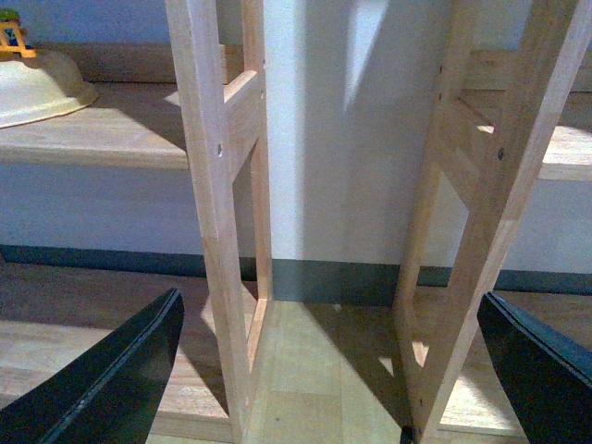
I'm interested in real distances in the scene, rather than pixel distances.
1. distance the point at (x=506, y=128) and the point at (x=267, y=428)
0.534 m
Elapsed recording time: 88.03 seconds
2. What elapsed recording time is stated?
The stated elapsed recording time is 88.03 seconds.
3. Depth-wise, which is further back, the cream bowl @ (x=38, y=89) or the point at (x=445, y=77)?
the point at (x=445, y=77)
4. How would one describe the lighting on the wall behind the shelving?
Uneven, with soft shadows
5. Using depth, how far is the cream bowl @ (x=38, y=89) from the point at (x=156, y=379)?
0.423 m
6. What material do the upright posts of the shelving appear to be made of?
The upright posts appear to be made of light-coloured wood.
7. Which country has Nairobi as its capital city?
Kenya
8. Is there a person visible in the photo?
No, there is no person visible in the photo.
